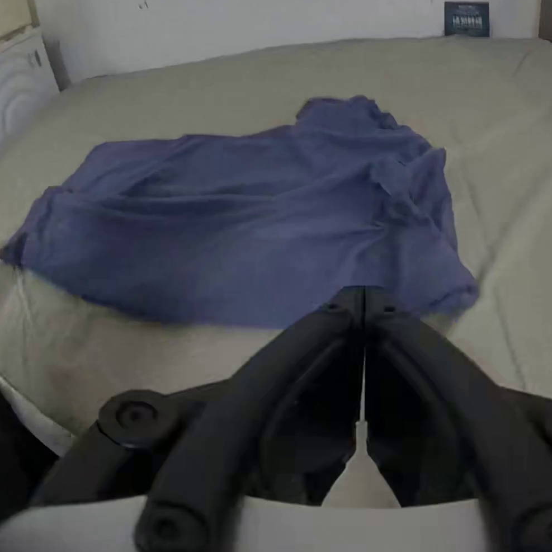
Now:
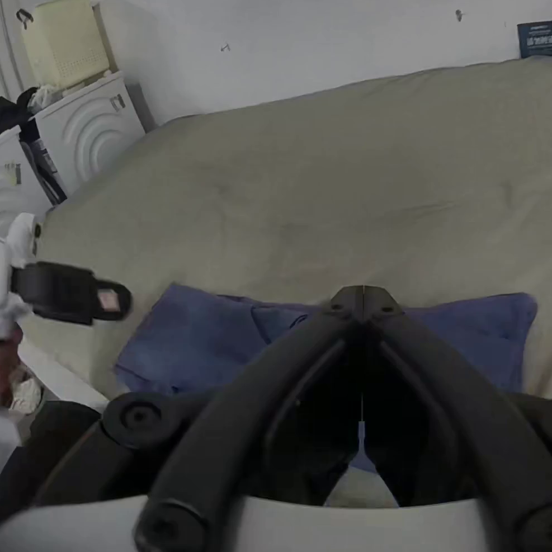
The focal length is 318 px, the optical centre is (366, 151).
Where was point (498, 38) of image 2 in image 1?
[423, 14]
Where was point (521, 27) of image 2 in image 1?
[448, 5]
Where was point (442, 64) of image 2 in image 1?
[362, 35]
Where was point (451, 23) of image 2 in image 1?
out of view
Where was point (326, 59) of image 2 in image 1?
[243, 22]
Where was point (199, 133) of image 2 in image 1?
[107, 94]
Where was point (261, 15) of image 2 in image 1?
out of view
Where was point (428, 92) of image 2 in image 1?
[337, 62]
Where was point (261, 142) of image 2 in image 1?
[159, 106]
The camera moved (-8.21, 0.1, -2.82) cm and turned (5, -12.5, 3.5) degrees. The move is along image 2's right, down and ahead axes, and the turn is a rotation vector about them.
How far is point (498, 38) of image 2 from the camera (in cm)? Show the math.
Match in image 1: (423, 14)
Lens distortion: too large to triangulate
Depth by eye ≈ 109.8 cm
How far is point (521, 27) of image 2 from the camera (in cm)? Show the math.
Match in image 1: (448, 5)
Lens distortion: too large to triangulate
Depth by eye ≈ 106.1 cm
